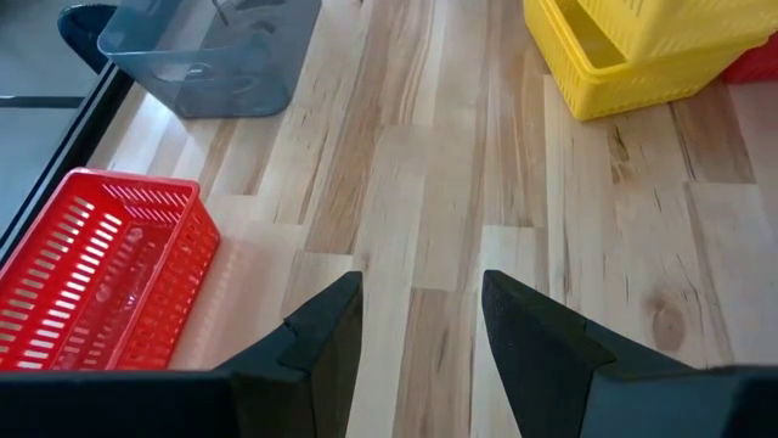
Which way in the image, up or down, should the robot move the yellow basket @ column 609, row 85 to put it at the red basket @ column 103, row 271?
Down

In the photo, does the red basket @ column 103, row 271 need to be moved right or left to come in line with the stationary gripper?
Right

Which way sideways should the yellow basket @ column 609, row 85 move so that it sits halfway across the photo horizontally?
Left

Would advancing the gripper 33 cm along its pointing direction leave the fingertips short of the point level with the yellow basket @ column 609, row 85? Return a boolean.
False

